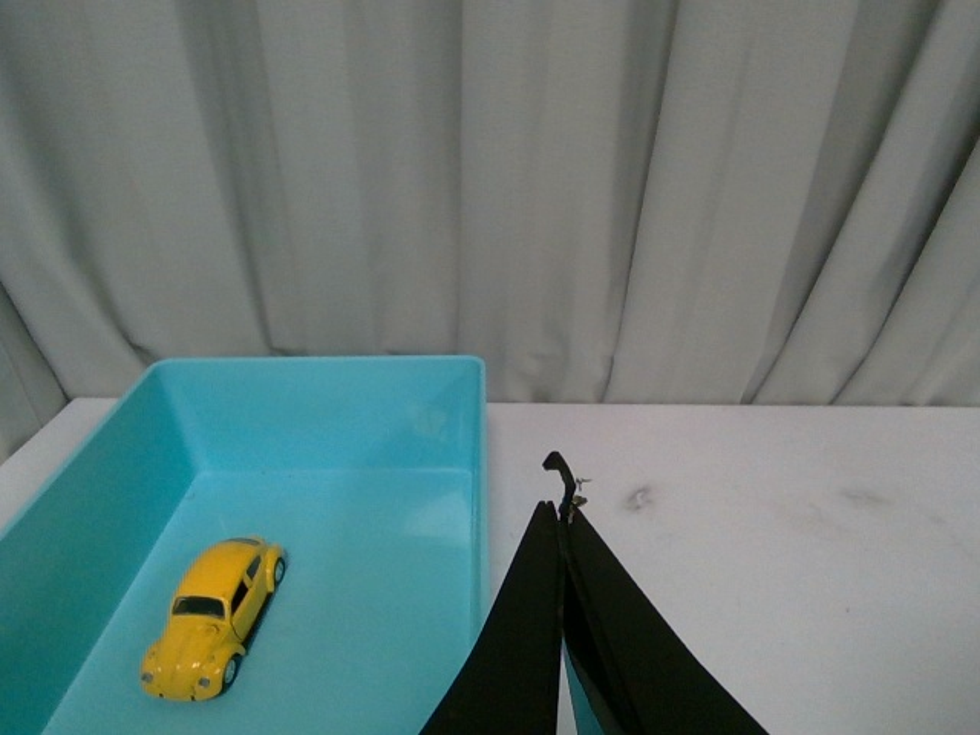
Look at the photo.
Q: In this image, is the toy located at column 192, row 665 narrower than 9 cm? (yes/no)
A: yes
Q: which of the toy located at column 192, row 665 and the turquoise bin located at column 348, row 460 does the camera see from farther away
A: the turquoise bin
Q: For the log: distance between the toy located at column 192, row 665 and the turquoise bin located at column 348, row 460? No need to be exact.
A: 20 cm
